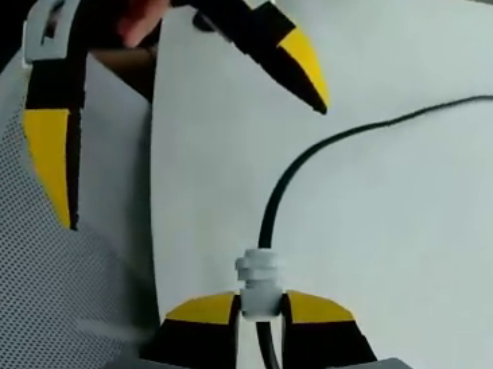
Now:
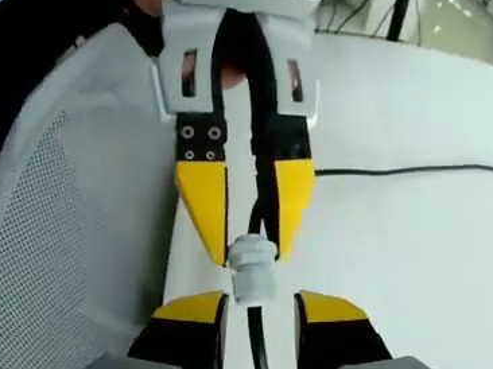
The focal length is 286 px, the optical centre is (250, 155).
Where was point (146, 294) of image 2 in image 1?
[140, 290]
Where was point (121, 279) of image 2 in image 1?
[111, 285]
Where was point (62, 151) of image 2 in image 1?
[19, 162]
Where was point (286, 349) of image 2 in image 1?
hidden
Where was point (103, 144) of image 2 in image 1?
hidden
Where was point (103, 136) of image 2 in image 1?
hidden
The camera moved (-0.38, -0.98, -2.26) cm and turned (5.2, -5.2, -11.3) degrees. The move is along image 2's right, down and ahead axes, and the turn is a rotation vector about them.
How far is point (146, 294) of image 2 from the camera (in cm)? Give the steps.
Same point in image 1: (140, 290)
Lens distortion: too large to triangulate
Depth: about 26.1 cm
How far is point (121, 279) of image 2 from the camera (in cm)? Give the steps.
Same point in image 1: (111, 285)
Lens distortion: too large to triangulate
Depth: about 25.1 cm
